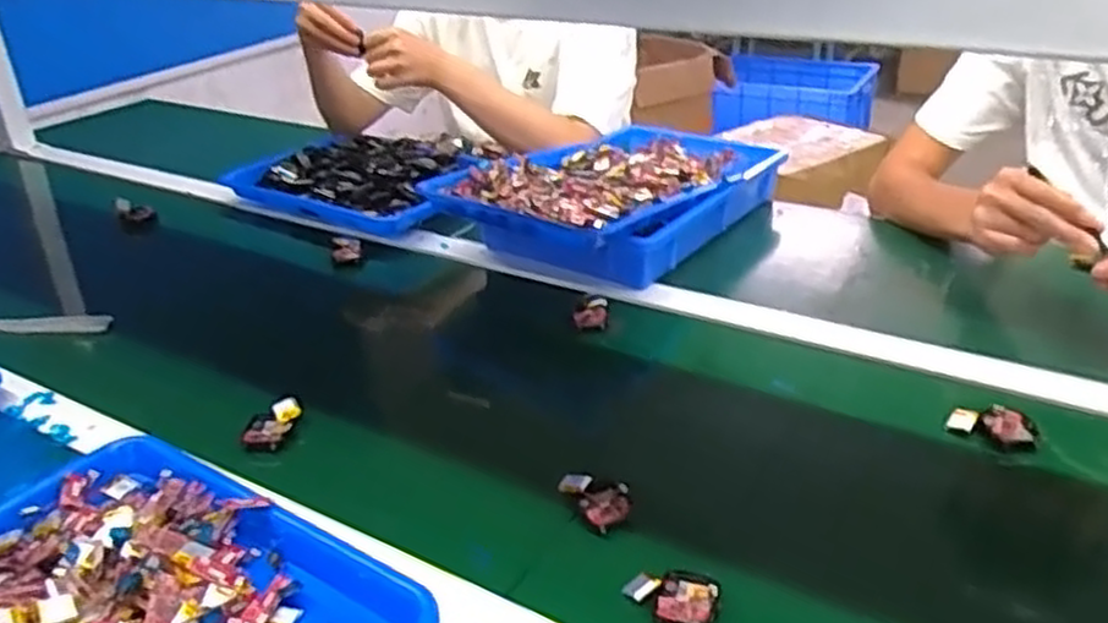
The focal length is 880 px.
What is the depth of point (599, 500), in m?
0.632
